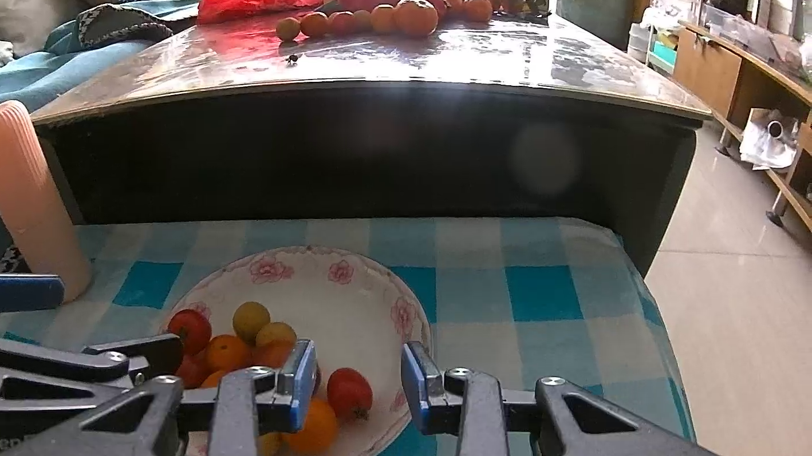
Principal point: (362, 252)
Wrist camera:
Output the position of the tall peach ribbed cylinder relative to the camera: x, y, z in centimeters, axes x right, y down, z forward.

(-26.8, -8.5, 23.2)

